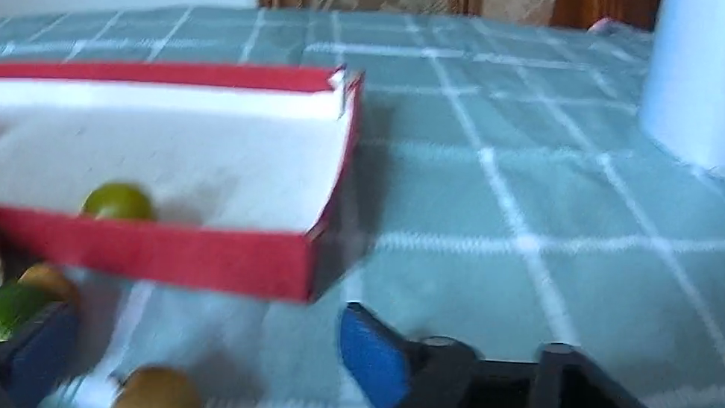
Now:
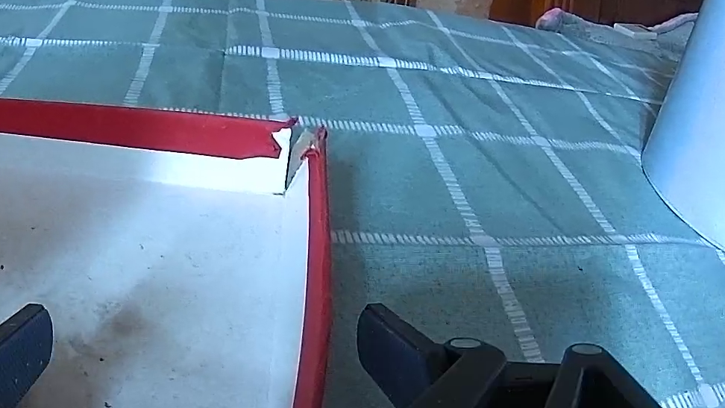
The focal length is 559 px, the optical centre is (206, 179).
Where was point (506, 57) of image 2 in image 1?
[531, 48]
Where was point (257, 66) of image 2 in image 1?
[328, 56]
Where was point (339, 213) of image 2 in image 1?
[376, 132]
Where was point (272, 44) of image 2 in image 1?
[341, 42]
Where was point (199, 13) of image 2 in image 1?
[285, 25]
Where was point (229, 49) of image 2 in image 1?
[307, 47]
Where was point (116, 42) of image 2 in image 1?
[221, 45]
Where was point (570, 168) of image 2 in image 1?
[567, 115]
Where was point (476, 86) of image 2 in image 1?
[500, 66]
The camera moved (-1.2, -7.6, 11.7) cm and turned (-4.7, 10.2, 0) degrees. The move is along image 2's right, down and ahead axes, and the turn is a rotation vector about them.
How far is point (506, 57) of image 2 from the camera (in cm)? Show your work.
Match in image 1: (531, 48)
Lens distortion: too large to triangulate
Depth by eye ≈ 44.7 cm
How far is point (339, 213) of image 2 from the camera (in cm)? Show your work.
Match in image 1: (376, 132)
Lens distortion: small
Without the rotation = (376, 132) rotated by (4.7, -10.2, 0) degrees = (273, 88)
Shift in y = 88 − 213 = -125 px
Pixels from centre = 88 − 179 = -91 px
Depth = (focal length × move down − pixels from centre × move ahead) / shift = (559 × (-7.6) − (-91) × 11.7) / (-125) = (-4248.4 − (-1064.7)) / (-125) = -3183.7 / (-125) = 25.5 cm
